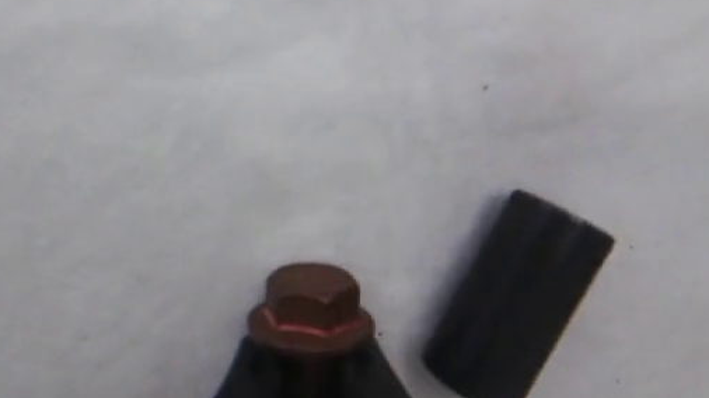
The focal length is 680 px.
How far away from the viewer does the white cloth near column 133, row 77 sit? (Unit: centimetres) 10.9 centimetres.
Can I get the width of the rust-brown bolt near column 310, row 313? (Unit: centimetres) 1.9 centimetres.
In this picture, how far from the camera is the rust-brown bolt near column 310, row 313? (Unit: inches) 4.2 inches.
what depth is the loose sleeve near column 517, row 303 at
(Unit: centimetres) 11.1 centimetres.
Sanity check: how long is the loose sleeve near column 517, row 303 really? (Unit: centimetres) 3.5 centimetres.
